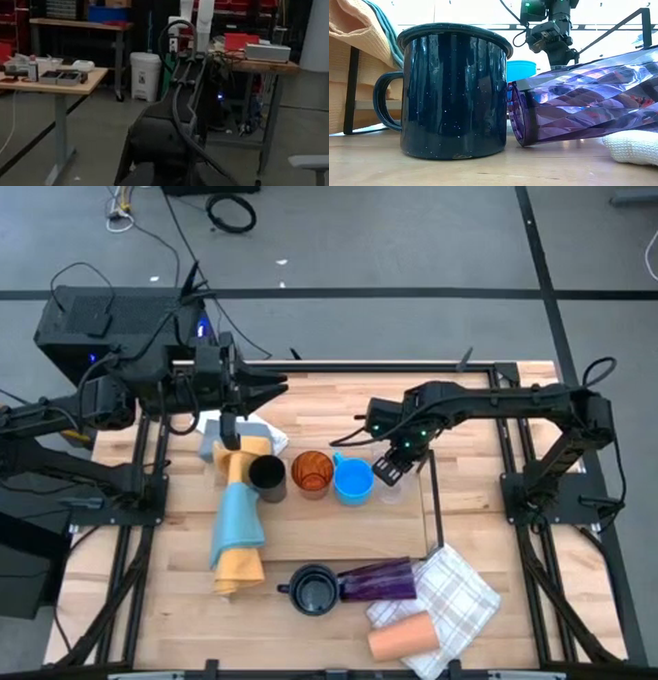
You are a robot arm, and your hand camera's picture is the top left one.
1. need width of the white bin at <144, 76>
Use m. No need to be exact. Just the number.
0.39
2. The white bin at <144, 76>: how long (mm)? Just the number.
675
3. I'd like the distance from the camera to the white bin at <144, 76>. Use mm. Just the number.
4752
